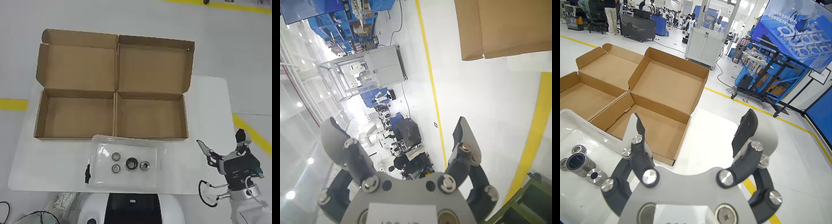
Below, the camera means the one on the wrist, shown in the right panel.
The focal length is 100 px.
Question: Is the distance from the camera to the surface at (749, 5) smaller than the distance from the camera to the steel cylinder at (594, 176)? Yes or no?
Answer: no

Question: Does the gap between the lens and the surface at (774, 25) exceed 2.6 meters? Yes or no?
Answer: no

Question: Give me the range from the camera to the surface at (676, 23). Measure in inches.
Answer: 211.5

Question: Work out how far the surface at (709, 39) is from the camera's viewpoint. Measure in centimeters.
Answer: 259.6

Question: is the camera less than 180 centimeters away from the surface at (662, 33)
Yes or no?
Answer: no

